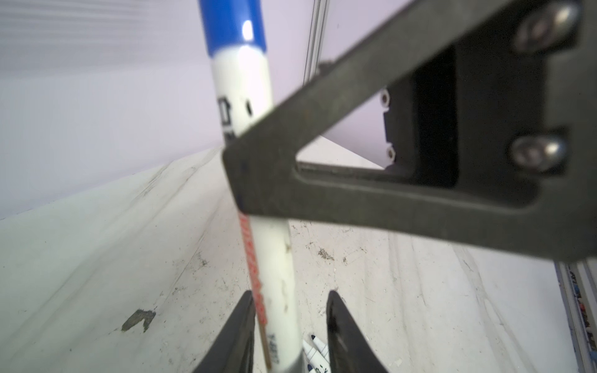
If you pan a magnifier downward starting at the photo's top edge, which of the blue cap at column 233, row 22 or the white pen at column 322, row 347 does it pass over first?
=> The blue cap
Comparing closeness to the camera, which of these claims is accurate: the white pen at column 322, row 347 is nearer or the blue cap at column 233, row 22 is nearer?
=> The blue cap is nearer
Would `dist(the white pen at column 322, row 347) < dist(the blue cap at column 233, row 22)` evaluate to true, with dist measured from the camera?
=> No
